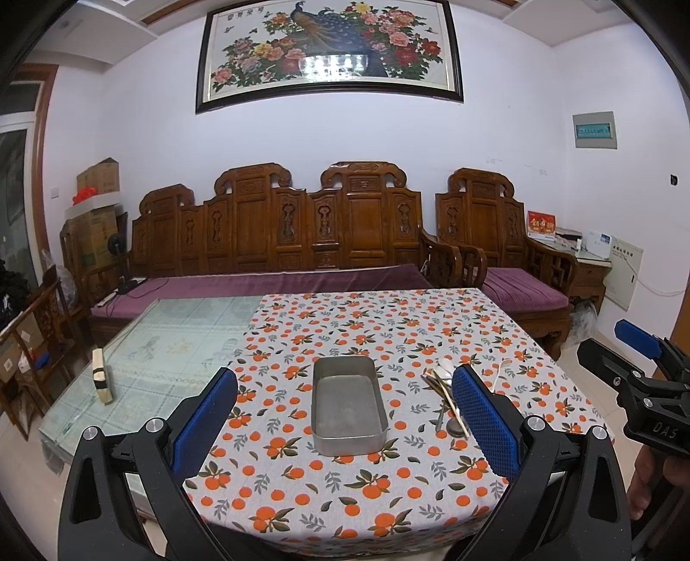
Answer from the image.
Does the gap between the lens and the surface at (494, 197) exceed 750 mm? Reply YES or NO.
YES
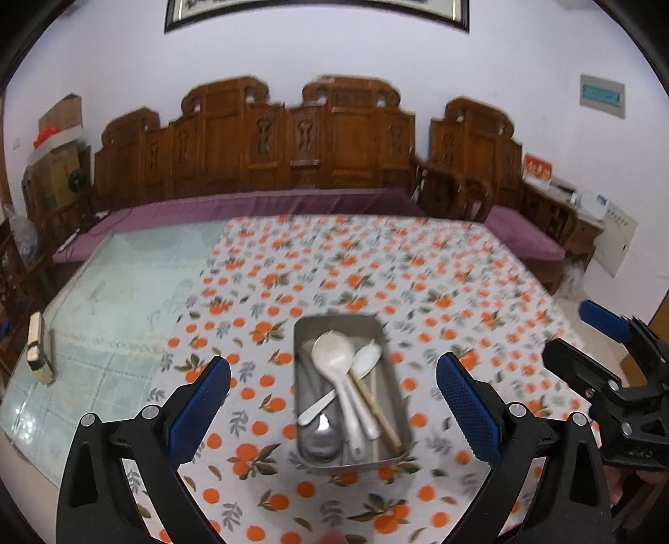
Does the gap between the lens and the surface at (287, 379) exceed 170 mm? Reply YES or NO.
YES
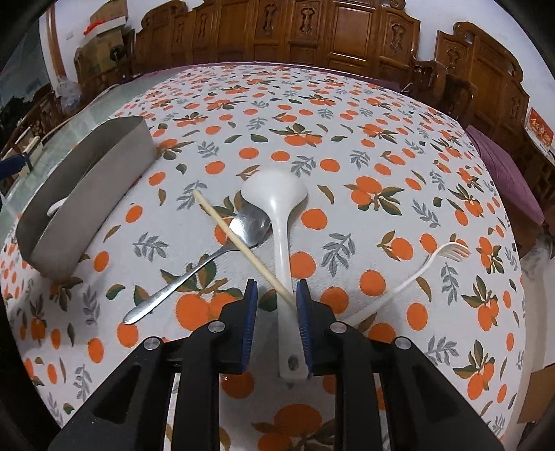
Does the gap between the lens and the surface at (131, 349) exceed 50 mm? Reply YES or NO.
YES
